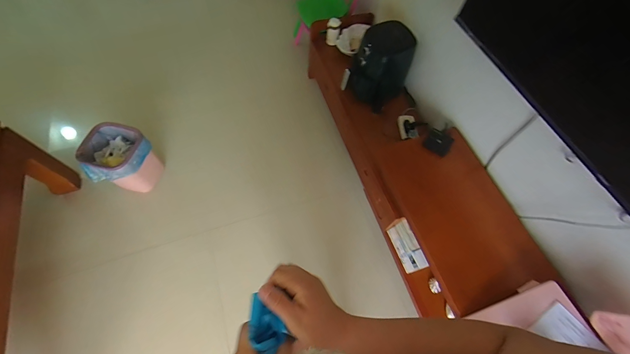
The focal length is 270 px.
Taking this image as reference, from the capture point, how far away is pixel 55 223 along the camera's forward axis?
1.355 meters

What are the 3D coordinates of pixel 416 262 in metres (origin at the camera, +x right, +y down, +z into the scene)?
(0.450, 0.381, 1.186)

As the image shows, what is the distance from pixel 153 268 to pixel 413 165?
4.692 feet

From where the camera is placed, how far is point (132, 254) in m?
1.444

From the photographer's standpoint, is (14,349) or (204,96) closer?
(14,349)

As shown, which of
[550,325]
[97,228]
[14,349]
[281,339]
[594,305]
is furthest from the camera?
[97,228]

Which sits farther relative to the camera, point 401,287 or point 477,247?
point 401,287

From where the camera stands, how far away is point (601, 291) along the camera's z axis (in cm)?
91.4

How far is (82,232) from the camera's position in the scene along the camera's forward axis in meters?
1.423

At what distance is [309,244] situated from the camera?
4.924ft

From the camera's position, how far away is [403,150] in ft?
3.514

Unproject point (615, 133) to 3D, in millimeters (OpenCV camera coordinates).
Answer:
(735, -107, 655)

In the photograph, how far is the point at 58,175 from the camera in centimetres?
129.3

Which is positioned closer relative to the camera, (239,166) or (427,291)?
(427,291)

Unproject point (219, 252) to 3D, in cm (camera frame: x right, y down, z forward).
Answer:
(-50.3, 39.9, 141.4)

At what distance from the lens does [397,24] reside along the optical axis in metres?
1.196

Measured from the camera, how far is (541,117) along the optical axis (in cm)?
76.1

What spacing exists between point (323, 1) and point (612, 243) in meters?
1.865

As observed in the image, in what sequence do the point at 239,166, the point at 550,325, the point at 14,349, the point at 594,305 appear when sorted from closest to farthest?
the point at 550,325 < the point at 594,305 < the point at 14,349 < the point at 239,166

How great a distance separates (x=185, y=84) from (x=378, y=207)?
1707 mm

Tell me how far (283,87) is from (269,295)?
1.852 m

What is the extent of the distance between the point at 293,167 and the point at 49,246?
134.1 cm

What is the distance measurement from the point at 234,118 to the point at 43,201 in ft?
3.806
